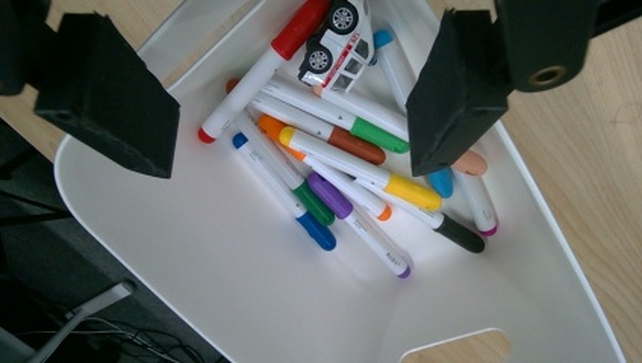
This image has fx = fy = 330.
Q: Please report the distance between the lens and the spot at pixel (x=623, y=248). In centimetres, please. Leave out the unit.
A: 27.6
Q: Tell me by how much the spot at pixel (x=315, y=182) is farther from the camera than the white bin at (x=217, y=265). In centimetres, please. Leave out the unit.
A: 5.8
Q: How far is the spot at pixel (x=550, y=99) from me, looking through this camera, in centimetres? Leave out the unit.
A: 23.3
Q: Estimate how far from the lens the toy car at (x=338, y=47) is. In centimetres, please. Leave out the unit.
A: 20.0
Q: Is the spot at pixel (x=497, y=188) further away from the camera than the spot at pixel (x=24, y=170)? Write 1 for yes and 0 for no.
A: 0
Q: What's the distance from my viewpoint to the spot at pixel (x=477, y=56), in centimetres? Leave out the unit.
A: 6.3
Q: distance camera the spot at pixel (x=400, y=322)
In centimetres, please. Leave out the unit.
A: 27.9
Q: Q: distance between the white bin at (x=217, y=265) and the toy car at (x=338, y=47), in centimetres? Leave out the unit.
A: 16.0
